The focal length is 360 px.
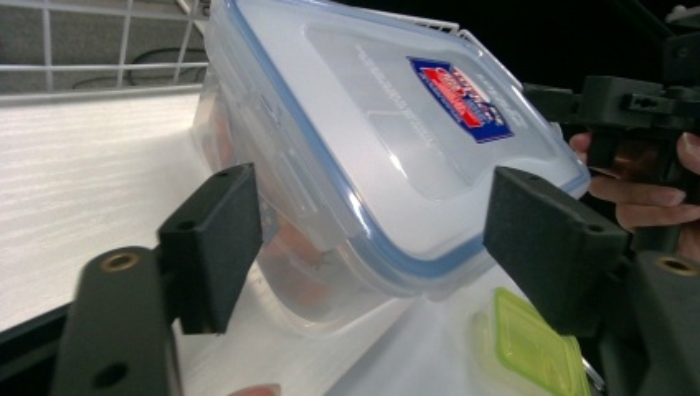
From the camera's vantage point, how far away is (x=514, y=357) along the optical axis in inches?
16.28

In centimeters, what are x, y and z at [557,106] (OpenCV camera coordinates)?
(15.0, -6.7, 25.8)

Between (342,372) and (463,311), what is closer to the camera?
(342,372)

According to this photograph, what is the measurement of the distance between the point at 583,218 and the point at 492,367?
0.454 meters

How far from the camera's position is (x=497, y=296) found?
1.529 ft

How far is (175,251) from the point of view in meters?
0.068

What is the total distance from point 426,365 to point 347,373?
10.8 cm

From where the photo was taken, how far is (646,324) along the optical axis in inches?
2.45

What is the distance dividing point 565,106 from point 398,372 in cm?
30.1

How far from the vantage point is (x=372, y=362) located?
0.373m

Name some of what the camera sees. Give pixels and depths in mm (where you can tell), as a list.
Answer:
- box [370,141]
- green lid [532,347]: 443 mm

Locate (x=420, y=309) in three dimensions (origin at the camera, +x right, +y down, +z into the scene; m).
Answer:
(0.088, 0.140, 0.450)

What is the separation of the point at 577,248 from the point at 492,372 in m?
0.451

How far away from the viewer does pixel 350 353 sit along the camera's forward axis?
36.6 centimetres

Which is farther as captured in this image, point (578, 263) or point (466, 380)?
point (466, 380)

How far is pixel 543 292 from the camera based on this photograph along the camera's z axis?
0.291 ft

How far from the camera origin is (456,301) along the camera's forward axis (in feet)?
1.621

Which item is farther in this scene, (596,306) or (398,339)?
(398,339)
